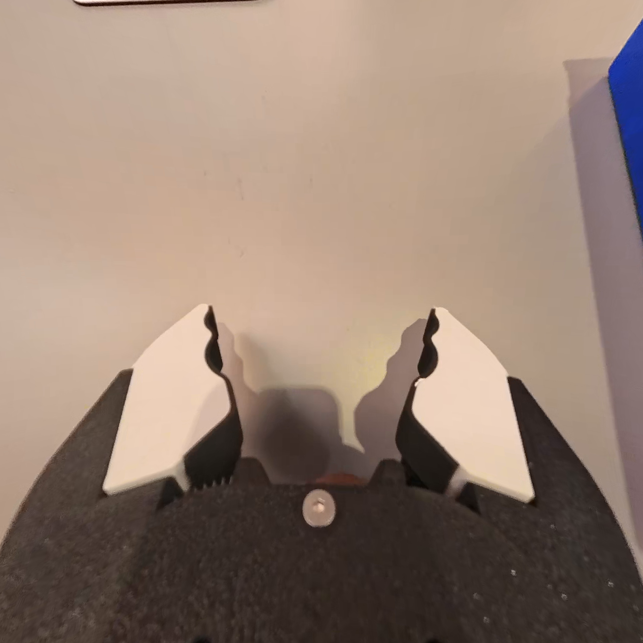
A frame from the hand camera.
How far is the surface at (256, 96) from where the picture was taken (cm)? 21.0 cm
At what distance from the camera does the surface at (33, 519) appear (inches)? 2.0 in
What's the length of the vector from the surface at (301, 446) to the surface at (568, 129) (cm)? 25.7 cm
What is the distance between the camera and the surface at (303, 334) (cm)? 15.6 cm
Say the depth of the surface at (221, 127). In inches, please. 8.1 in
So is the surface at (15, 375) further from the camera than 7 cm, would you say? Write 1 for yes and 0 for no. 1
